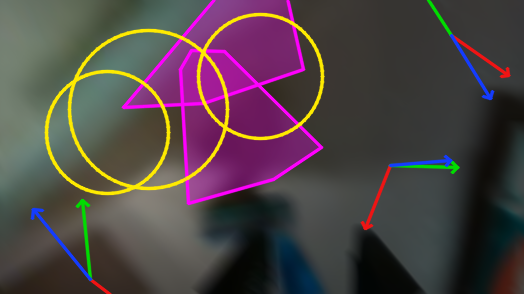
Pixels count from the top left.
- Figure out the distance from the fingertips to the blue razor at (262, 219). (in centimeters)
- about 4.8 cm
